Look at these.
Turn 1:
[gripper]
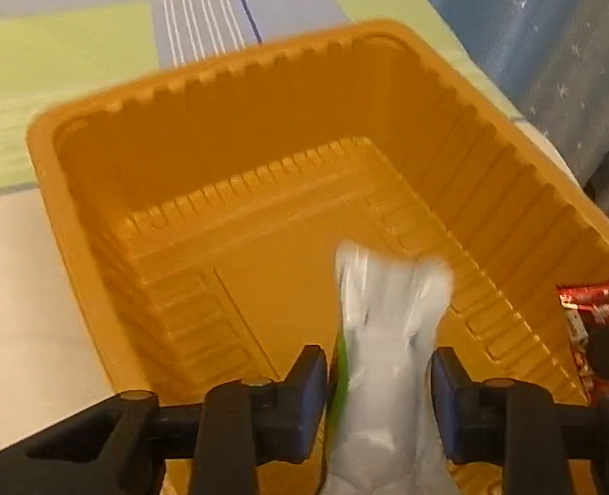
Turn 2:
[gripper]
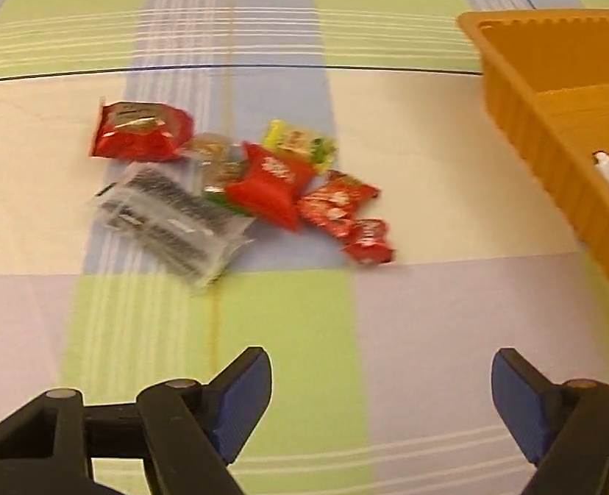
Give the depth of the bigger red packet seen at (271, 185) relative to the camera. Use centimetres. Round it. 29 centimeters.
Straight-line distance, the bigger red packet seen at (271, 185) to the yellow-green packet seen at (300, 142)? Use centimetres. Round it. 6 centimeters.
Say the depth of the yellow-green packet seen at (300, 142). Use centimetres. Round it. 33 centimeters.
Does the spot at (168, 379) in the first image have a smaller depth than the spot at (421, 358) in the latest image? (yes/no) Yes.
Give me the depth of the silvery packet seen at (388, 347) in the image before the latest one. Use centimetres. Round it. 15 centimeters.
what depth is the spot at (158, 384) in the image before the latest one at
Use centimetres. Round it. 18 centimeters.
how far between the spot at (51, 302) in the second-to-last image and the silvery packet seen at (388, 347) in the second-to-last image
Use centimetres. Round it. 18 centimeters.
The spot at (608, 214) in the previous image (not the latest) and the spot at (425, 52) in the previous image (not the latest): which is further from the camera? The spot at (608, 214) in the previous image (not the latest).
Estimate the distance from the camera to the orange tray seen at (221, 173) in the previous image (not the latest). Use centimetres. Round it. 29 centimeters.
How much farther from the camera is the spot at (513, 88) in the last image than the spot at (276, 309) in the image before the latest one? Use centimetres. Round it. 4 centimeters.
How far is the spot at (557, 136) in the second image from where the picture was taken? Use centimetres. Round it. 28 centimeters.
